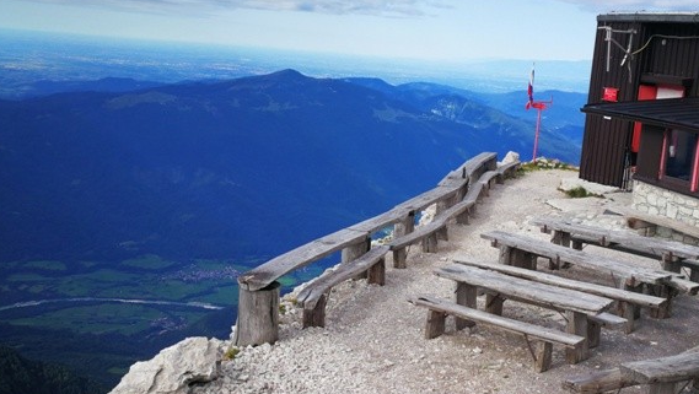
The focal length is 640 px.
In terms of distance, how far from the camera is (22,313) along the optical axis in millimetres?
67997

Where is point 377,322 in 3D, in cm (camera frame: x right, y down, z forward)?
(41, 178, 914)

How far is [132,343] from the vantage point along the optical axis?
194 ft

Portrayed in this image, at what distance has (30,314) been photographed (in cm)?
6736

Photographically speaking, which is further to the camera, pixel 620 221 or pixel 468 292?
pixel 620 221

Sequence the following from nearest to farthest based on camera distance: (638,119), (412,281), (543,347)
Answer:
1. (543,347)
2. (412,281)
3. (638,119)

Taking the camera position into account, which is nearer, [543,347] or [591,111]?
[543,347]

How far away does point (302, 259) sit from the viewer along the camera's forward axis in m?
9.35

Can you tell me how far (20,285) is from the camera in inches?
3186

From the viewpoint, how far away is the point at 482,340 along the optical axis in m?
8.25

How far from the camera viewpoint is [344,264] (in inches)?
427

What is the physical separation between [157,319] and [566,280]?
6439 centimetres

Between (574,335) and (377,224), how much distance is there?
5.38 m

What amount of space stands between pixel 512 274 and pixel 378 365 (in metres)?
2.55

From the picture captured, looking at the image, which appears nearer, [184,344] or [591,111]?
[184,344]

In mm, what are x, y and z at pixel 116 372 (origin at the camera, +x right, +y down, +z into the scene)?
(-15214, 11493, 43539)

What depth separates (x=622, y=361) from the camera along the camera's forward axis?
299 inches

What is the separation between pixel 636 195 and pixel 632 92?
429 centimetres

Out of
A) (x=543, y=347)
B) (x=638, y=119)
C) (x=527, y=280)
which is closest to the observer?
(x=543, y=347)

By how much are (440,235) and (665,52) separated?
9.04 m

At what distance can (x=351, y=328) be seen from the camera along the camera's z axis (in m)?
8.93

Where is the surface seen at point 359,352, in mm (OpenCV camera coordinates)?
(134, 1963, 8126)

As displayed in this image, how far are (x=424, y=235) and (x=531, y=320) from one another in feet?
12.5
